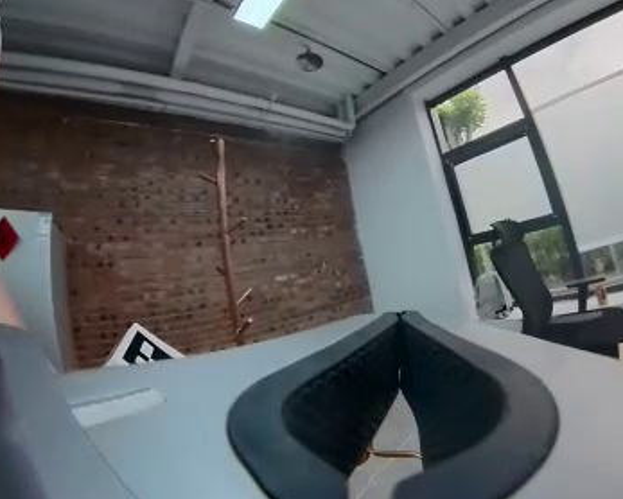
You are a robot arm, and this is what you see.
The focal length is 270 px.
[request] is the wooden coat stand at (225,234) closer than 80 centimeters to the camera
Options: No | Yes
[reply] No
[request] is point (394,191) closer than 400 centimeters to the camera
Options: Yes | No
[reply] Yes
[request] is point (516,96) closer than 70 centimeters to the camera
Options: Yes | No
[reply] No
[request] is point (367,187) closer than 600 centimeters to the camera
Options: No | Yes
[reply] Yes
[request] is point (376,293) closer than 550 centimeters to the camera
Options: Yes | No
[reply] Yes
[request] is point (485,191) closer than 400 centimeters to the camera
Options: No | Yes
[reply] Yes
